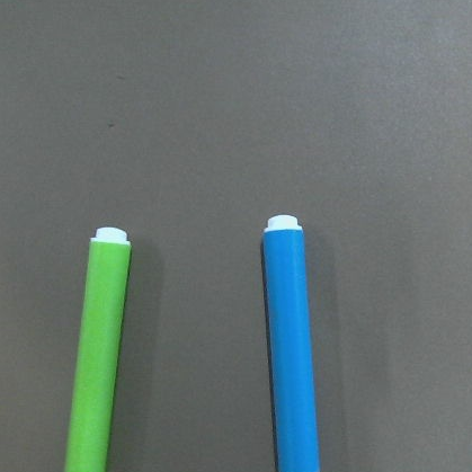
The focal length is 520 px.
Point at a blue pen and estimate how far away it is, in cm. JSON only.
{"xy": [293, 391], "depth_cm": 19.5}
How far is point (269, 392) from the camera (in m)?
0.208
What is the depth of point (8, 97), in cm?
22.5
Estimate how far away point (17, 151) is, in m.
0.223
